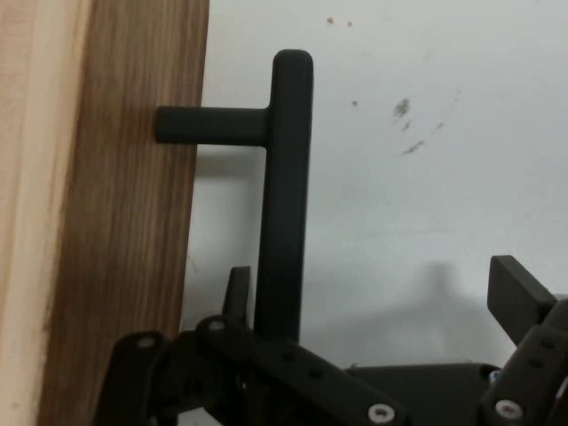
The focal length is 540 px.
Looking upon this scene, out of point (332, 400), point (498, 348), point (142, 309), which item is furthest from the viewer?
point (498, 348)

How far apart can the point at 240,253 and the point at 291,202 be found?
73mm

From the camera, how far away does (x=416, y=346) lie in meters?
0.222

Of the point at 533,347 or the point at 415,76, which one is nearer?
the point at 533,347

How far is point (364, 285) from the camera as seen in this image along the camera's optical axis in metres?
0.229

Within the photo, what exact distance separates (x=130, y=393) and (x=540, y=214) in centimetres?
18.6

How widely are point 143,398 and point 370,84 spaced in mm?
185

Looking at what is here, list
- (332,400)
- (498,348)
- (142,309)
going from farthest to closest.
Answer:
(498,348), (142,309), (332,400)

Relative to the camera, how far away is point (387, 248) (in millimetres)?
232

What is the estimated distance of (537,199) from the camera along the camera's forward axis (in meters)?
0.229

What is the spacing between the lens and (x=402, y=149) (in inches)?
9.46

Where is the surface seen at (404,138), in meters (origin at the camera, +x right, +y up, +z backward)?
(0.054, 0.033, -0.241)

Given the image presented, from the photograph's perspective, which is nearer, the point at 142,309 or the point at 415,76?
the point at 142,309

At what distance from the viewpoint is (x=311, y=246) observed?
0.772 ft

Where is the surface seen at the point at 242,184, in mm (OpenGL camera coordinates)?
(-19, 13, -245)

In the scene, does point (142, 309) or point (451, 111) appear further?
point (451, 111)

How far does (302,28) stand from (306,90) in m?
0.092

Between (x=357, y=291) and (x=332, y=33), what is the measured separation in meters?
0.122

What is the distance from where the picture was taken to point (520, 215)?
229 millimetres

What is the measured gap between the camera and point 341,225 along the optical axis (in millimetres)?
236

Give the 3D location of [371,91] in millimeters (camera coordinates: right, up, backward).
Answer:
(40, 56, -248)

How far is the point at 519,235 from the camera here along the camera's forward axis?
0.227m
